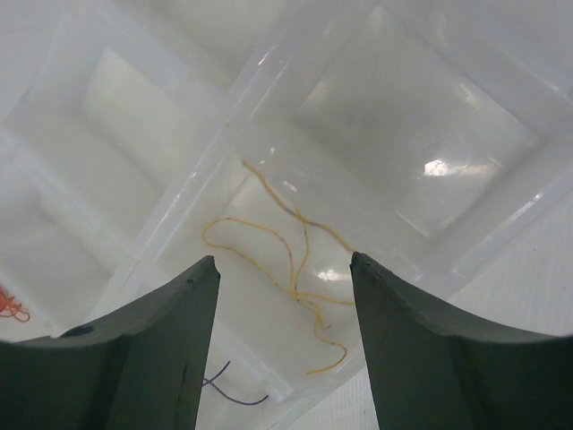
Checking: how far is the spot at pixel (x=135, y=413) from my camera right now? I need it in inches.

2.8 inches

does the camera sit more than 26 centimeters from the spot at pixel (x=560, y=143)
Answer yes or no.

no

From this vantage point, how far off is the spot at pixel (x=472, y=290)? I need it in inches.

10.3 inches

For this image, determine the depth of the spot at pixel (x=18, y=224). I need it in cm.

33.7 centimeters

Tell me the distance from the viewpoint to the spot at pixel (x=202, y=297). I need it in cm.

12.1 centimeters

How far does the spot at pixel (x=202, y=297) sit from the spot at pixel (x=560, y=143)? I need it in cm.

21.6 centimeters

